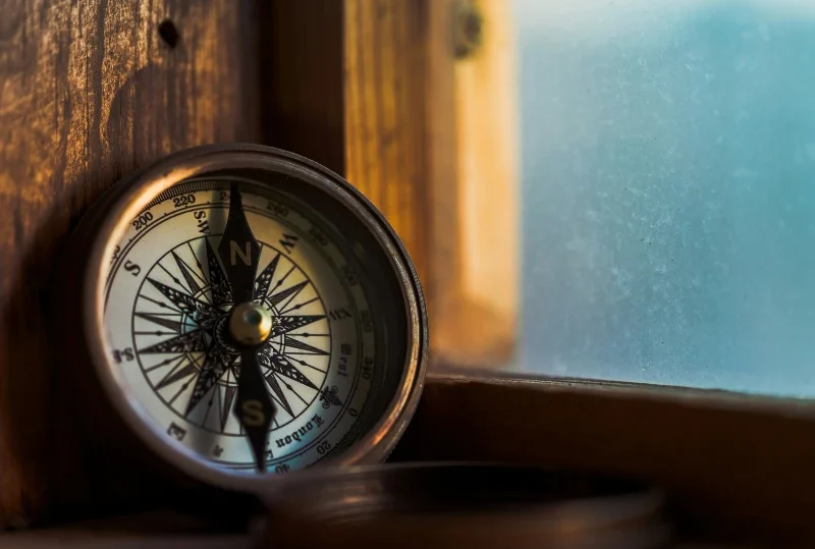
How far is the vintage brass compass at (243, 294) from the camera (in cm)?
41.3
